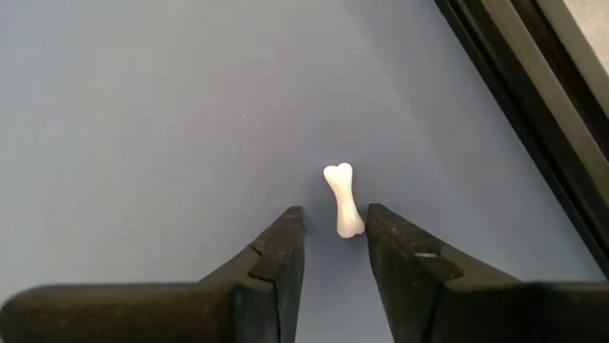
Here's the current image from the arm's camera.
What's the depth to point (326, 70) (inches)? Depth: 4.1 in.
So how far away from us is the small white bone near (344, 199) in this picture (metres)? I'd estimate 0.104 m.
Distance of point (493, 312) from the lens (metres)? It's roughly 0.045 m from the lens.
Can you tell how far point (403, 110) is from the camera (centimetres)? Approximately 10.4 cm.
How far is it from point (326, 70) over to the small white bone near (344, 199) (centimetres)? Straight line: 4.4 cm.
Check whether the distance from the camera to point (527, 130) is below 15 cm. Yep.
